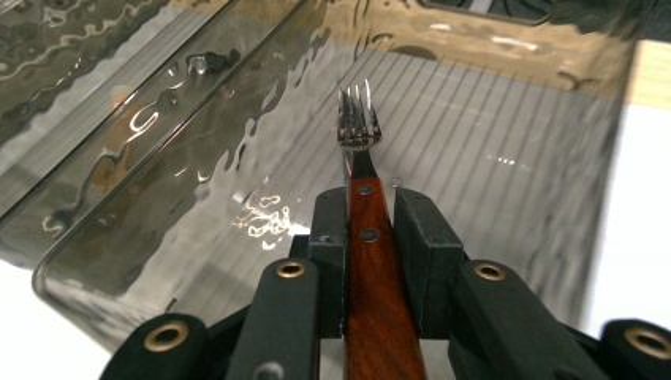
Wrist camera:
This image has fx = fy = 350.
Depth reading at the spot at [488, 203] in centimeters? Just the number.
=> 19
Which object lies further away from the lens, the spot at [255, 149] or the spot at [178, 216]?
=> spot at [255, 149]
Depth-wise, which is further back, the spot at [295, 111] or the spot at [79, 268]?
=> spot at [295, 111]
